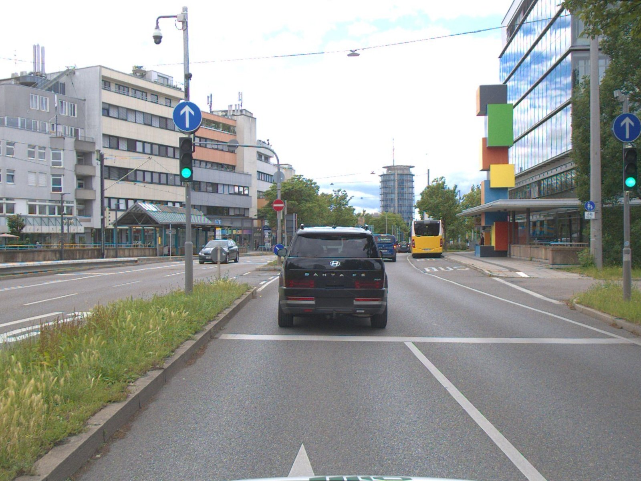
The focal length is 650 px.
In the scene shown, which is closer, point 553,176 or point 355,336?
point 355,336

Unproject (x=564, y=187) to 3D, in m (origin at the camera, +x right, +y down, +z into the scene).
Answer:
(17.73, -3.64, 46.78)

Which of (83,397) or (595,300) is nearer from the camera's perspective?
(83,397)

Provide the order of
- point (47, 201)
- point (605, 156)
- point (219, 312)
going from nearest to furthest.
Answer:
point (219, 312)
point (605, 156)
point (47, 201)

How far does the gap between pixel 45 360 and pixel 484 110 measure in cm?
4497

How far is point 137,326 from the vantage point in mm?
7947

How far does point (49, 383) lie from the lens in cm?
496

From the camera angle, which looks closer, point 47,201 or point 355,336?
point 355,336

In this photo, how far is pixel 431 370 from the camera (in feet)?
25.4

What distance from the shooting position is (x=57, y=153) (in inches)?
3015

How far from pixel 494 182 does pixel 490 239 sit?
7279 mm

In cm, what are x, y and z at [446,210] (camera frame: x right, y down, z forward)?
(1385, -317, 7129)

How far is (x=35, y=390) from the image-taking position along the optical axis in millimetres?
4462

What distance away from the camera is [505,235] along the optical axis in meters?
47.3

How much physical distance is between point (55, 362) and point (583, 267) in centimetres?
2526

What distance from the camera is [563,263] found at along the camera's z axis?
95.5 feet

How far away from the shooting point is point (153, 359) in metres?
7.13

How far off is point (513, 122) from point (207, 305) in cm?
3973

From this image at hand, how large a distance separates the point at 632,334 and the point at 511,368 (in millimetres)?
4014

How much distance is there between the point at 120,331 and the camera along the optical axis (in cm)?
745

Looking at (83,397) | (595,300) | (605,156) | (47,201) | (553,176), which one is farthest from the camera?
(47,201)

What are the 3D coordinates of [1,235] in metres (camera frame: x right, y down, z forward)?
(-35.16, -0.53, 71.71)

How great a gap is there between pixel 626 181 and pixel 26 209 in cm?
6488
